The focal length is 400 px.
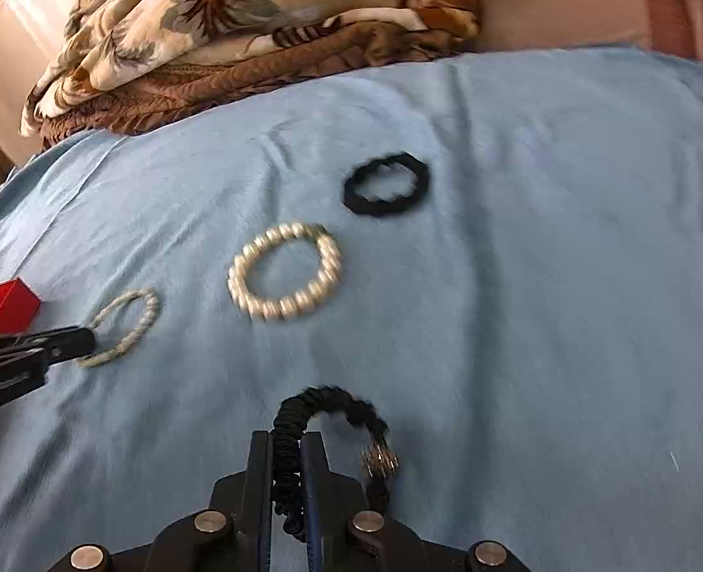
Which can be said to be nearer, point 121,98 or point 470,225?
point 470,225

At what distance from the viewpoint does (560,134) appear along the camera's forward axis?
249mm

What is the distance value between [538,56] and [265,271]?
1.273 ft

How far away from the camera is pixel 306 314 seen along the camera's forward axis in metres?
0.199

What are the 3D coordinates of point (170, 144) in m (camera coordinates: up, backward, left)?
(0.179, -0.426, 0.209)

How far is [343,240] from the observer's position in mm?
229

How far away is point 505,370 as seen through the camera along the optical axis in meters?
0.153

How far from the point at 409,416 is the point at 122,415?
15.2 centimetres

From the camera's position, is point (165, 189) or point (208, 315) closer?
point (208, 315)

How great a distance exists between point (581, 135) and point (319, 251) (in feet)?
0.700

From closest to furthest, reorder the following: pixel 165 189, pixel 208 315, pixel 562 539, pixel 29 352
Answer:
1. pixel 562 539
2. pixel 29 352
3. pixel 208 315
4. pixel 165 189

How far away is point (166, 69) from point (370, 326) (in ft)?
1.607

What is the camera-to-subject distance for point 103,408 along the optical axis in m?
0.188

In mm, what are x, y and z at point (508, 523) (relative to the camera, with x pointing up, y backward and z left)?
(-78, -113, -58)

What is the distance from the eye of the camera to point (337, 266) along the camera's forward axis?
0.698 ft

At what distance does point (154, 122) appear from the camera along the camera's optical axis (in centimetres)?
50.3

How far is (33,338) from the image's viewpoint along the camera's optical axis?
18.1 cm

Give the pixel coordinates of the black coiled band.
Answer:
[332, 443]
